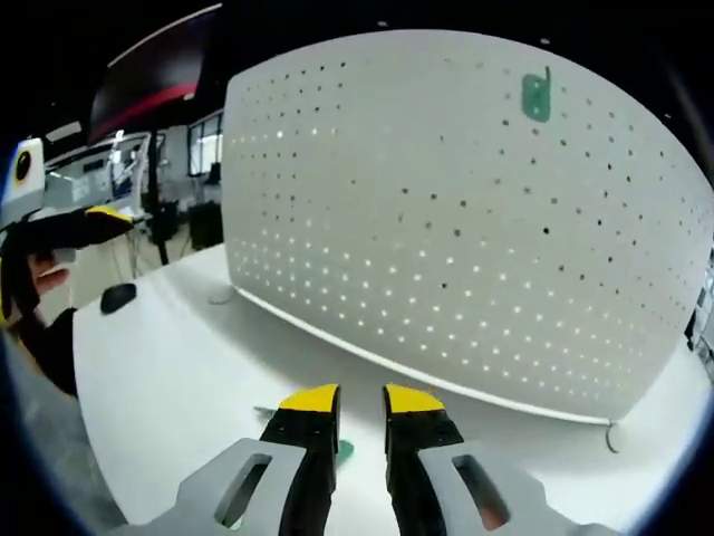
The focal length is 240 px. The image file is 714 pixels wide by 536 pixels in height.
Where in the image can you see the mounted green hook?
(537, 97)

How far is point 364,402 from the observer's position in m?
0.227

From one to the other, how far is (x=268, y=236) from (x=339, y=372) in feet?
0.639

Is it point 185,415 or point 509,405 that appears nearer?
point 185,415

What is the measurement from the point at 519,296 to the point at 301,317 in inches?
10.54

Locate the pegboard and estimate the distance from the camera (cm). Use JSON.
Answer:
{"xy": [446, 225], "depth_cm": 18.7}

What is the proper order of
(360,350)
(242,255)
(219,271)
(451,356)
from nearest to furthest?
1. (451,356)
2. (360,350)
3. (242,255)
4. (219,271)

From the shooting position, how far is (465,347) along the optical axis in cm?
21.9

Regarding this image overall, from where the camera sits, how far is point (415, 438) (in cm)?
6.4

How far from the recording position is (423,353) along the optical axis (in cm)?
24.7

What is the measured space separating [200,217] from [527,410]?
8.987 ft

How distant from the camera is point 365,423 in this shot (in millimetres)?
202

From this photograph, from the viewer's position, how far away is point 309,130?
0.209 m

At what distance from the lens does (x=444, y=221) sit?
0.612 ft

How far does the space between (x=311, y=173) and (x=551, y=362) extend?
1.062 ft

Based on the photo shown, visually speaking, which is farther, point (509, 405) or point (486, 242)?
point (509, 405)

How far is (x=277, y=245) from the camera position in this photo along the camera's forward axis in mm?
290

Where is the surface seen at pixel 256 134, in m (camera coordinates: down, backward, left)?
(-0.181, -0.242, 0.135)

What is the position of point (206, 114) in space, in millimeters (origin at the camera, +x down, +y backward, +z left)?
(-3571, -3465, 3406)
